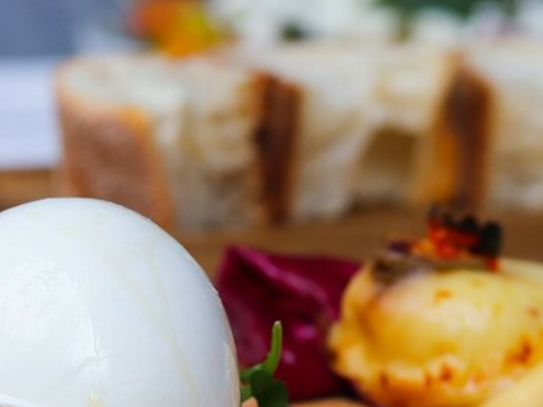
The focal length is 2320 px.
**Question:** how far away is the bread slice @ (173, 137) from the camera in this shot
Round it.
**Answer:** 81 centimeters

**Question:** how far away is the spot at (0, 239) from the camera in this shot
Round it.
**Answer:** 52 centimeters

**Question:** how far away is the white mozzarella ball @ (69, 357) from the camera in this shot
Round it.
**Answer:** 50 centimeters

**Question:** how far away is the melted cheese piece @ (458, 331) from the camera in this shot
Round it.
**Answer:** 58 centimeters

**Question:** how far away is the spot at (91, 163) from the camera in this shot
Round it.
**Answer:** 83 centimeters

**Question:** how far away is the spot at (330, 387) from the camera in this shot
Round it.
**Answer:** 61 centimeters

